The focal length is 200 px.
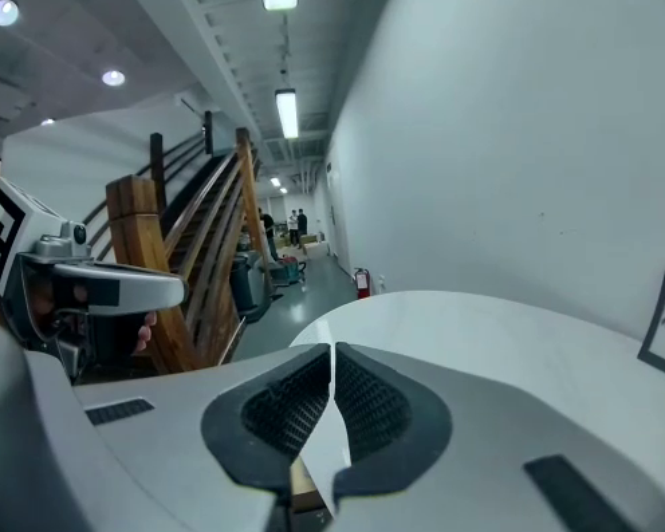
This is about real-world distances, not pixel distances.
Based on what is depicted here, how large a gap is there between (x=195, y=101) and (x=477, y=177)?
16.372 ft

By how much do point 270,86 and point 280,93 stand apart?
50.9 cm

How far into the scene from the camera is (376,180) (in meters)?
1.42

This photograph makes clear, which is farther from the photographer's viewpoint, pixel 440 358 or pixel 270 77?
pixel 270 77

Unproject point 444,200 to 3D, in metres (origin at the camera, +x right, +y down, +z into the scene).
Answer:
(0.459, -0.262, 0.738)

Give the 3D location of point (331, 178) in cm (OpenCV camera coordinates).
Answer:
(-1.2, -149.4, 327.8)

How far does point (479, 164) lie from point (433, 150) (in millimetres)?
262

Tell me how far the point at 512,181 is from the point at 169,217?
11.327 ft

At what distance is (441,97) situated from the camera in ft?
1.83

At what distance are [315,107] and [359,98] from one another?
5.087ft

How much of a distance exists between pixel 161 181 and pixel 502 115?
12.308ft

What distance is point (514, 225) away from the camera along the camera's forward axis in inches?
17.57

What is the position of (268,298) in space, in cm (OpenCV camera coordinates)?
(-83.0, 42.9, 259.3)

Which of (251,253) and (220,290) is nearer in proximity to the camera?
(220,290)

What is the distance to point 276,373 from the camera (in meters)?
0.08

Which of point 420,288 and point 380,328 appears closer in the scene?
point 380,328

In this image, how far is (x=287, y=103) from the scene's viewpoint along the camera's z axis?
5.745 feet

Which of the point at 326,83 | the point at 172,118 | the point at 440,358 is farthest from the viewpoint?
the point at 172,118

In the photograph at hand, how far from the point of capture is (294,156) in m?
3.92

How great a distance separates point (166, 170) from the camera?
2555 millimetres

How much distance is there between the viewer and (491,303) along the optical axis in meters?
0.45

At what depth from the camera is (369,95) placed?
1167mm

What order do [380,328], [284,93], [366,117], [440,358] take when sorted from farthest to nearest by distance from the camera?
1. [284,93]
2. [366,117]
3. [380,328]
4. [440,358]
